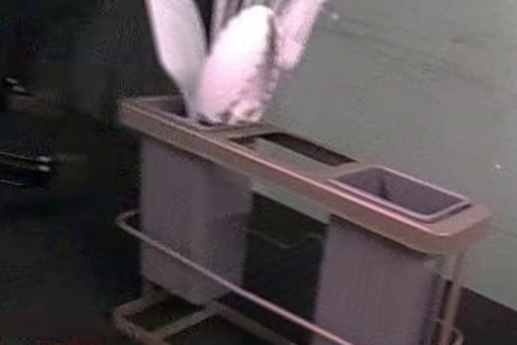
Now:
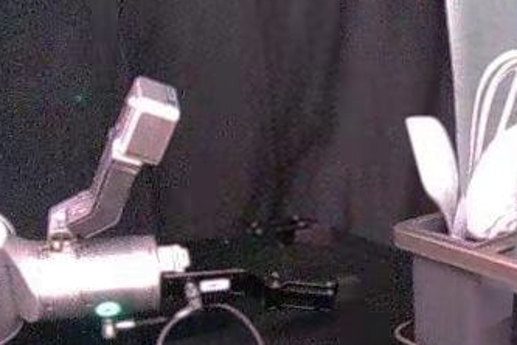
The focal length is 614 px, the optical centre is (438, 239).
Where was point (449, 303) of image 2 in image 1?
[178, 191]
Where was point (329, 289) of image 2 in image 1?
[43, 165]
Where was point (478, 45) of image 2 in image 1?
out of view
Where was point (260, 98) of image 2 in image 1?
out of view
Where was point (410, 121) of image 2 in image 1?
out of view
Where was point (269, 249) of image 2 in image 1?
out of view
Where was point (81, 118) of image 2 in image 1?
out of view
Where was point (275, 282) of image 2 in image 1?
out of view
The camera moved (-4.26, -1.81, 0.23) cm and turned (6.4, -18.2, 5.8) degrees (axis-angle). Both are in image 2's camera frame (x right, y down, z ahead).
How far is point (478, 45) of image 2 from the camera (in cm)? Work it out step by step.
In image 1: out of view, so can't triangulate
Depth by eye ≈ 104.7 cm
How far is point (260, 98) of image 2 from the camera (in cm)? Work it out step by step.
In image 1: out of view, so can't triangulate
Depth by eye ≈ 93.2 cm
